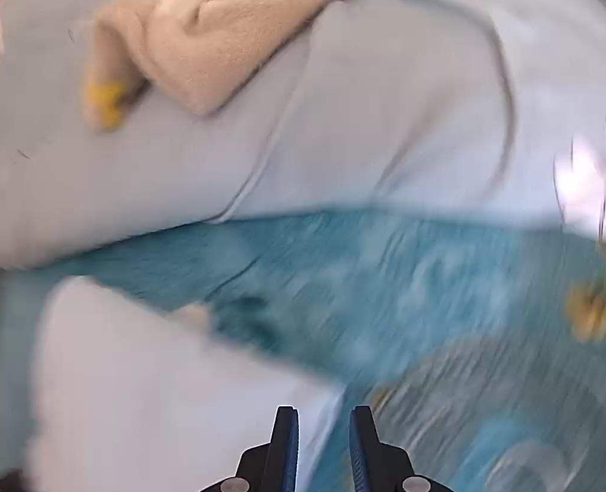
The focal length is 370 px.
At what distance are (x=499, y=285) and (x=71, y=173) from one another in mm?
335

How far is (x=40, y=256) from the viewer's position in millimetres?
290

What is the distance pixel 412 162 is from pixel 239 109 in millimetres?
106

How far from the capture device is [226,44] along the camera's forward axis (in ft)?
0.689

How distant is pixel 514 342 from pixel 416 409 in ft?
0.168

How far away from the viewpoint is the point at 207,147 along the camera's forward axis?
0.690ft

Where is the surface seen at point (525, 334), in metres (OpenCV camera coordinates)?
(0.094, 0.033, 0.131)

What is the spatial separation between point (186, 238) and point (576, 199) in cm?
21.7

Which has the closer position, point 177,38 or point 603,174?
point 603,174

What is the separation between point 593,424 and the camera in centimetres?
10.3

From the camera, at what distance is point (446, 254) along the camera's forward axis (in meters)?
0.158

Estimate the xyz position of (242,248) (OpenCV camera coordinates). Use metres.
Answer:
(-0.034, 0.001, 0.206)

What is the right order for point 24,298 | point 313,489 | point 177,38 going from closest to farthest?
point 313,489 < point 177,38 < point 24,298

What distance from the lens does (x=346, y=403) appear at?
154mm

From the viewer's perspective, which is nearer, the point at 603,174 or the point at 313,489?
the point at 603,174

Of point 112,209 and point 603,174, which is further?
point 112,209

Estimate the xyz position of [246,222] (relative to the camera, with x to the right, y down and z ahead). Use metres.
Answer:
(-0.033, -0.014, 0.212)

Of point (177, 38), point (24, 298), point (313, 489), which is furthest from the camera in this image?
point (24, 298)

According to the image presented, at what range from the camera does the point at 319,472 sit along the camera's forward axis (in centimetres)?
15.6

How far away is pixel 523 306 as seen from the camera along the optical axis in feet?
0.445

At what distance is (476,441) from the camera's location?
123 mm

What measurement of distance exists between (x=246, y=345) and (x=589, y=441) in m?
0.172

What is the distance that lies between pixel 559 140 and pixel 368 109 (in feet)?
0.302
